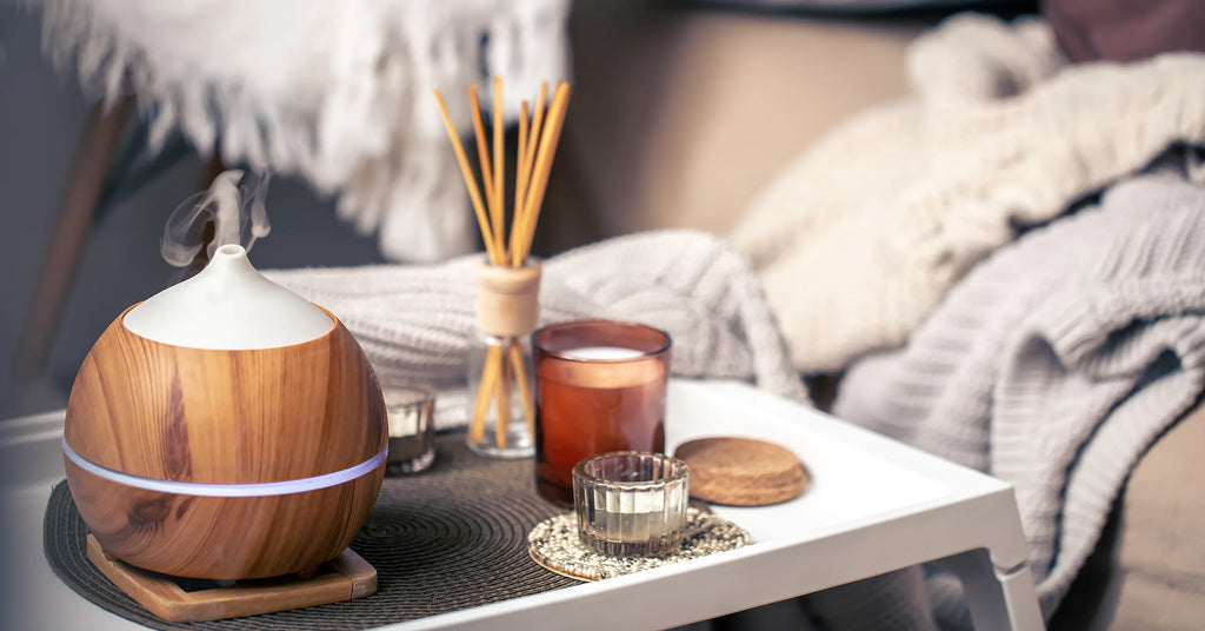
(1) What is the maximum extent of the wooden coaster at (238, 595)?
Solution: 13.4 cm or so.
(2) the aroma diffuser how wide
Solution: 15.2 cm, roughly.
(3) Distance of the wooden coaster at (238, 595) from the lens?
Solution: The wooden coaster at (238, 595) sits about 69.0 cm away.
(4) wondering how long the led light ring is
Solution: I'd put the led light ring at 14.6 cm.
